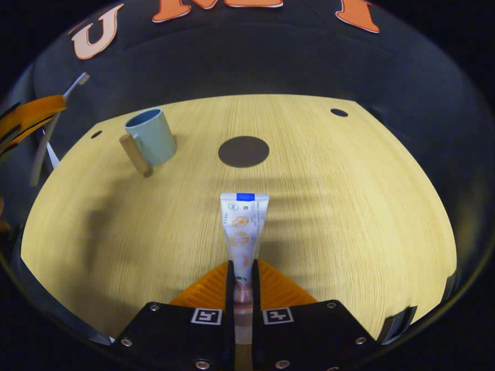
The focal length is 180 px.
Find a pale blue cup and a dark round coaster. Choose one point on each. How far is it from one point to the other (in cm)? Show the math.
Pale blue cup: pixel (151, 136), depth ≈ 27.3 cm
Dark round coaster: pixel (243, 151), depth ≈ 32.1 cm
Gap in the image plane ≈ 16.7 cm
Depth gap = 32.1 - 27.3 = 4.8 cm
Total distance = √(gap in the image plane² + depth gap²) = √(16.7² + 4.8²) = 17.4 cm
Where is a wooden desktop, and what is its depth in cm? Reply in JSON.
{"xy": [337, 214], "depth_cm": 22.0}
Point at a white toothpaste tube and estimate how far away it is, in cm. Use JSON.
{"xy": [243, 220], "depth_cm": 15.0}
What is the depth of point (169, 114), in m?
0.477
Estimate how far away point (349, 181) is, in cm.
25.5
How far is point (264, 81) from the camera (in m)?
0.465
